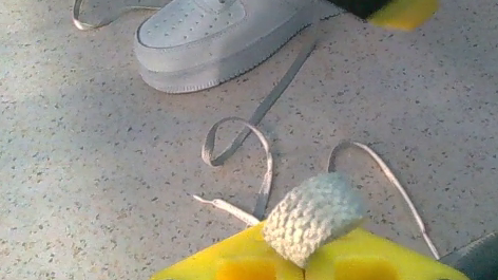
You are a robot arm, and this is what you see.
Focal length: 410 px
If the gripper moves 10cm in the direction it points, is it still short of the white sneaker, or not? yes
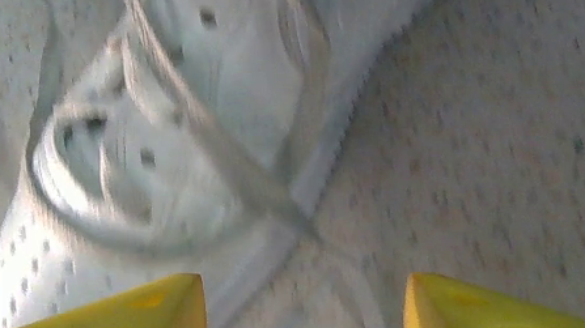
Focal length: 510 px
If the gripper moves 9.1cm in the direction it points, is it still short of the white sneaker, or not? no
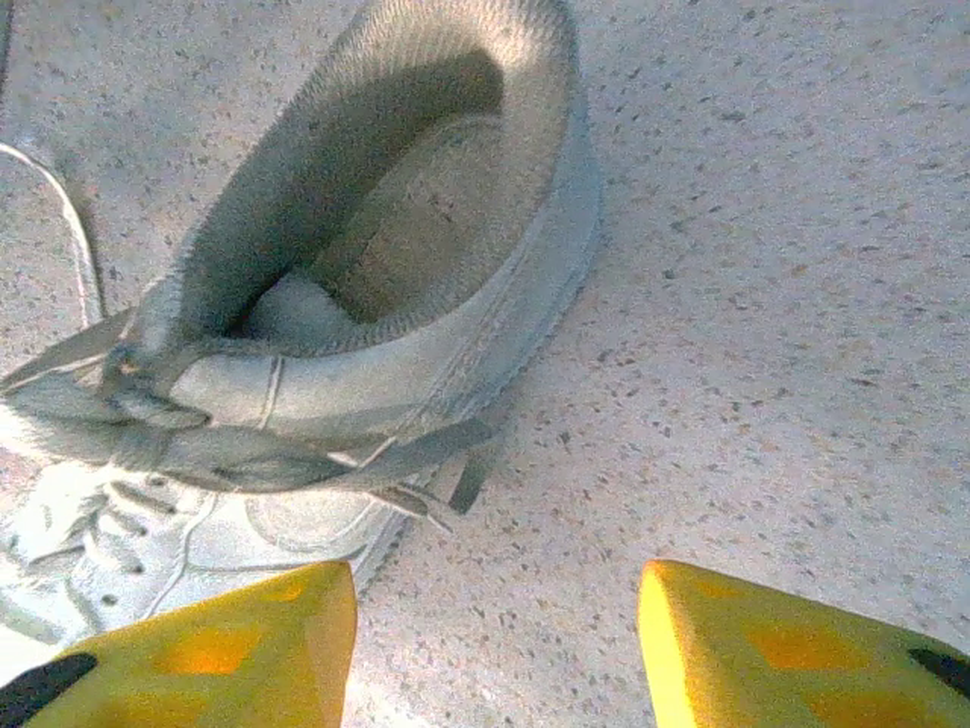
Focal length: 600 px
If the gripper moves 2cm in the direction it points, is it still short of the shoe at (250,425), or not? yes
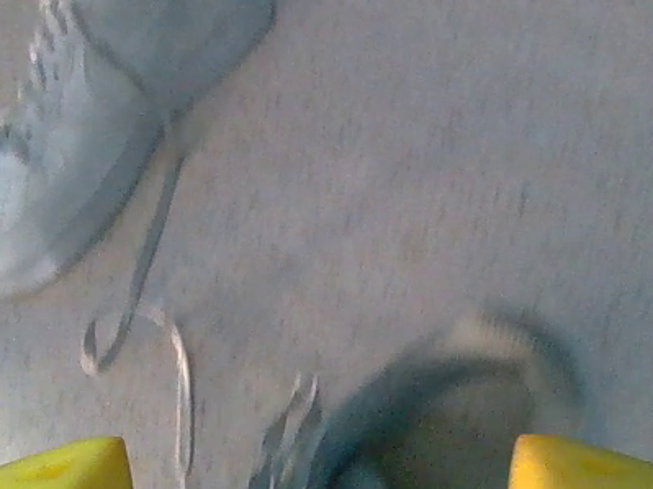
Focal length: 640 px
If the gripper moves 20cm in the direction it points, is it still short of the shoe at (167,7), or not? yes
